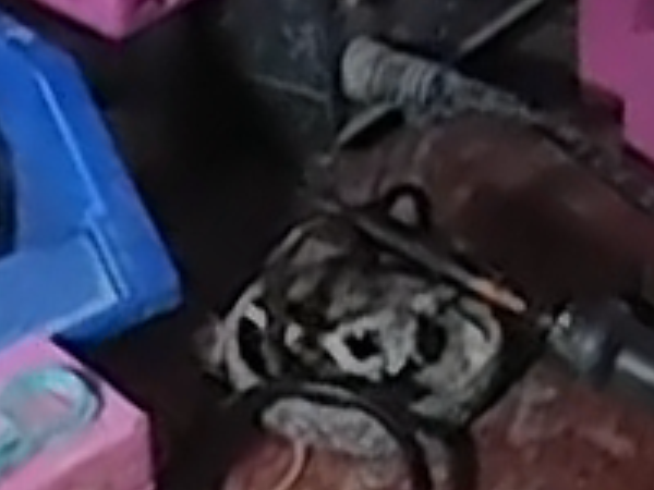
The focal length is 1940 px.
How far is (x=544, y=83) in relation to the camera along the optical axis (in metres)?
0.635

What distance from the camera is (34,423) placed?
42.8cm

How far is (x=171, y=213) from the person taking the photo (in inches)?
21.48

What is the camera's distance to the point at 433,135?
0.582 m

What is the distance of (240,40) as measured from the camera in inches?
21.81

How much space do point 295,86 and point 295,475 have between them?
130 mm

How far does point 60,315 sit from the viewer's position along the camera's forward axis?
1.538 feet

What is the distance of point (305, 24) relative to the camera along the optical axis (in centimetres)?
54.1

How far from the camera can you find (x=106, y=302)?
471 millimetres

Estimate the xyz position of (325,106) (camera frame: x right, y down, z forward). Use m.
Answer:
(0.000, -0.040, 0.555)

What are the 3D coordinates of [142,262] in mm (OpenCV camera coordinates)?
(-44, 4, 474)

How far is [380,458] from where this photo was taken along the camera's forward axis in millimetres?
468

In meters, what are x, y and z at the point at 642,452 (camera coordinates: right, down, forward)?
(0.076, 0.050, 0.469)

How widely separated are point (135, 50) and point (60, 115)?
2.71 inches
